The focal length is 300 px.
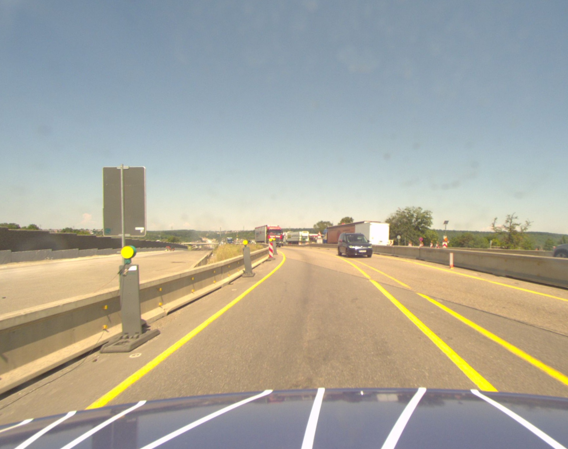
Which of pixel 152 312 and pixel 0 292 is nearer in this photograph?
pixel 152 312

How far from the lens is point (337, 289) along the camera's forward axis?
29.2ft

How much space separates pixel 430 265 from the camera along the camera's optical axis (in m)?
14.7

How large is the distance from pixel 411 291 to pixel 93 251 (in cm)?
7632

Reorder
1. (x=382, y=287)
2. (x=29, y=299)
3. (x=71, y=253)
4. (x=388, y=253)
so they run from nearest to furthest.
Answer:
(x=382, y=287)
(x=29, y=299)
(x=388, y=253)
(x=71, y=253)

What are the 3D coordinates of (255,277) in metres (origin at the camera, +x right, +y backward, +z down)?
(-1.07, -12.74, 2.25)

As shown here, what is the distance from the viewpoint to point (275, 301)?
25.7 ft

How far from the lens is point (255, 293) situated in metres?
9.10

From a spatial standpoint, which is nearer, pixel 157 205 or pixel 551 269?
pixel 551 269

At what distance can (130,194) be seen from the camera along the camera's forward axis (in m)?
9.26

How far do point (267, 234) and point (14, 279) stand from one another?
120 feet

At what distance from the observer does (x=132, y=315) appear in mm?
4705

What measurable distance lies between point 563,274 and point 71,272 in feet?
102

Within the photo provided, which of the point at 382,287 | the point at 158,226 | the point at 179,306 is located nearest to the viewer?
the point at 179,306

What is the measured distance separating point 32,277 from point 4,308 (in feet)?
43.3

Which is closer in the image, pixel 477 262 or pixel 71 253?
pixel 477 262

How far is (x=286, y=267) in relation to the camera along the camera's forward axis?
52.4 ft

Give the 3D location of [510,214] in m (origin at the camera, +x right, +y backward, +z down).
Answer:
(49.53, -59.26, -2.27)

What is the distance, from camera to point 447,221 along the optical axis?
1182 inches

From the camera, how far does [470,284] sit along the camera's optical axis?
8.51 metres

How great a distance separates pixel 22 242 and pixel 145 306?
5262 cm

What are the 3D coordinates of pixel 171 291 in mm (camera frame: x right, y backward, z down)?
(-2392, -6851, 1494)

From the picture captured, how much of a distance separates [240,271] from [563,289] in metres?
10.8
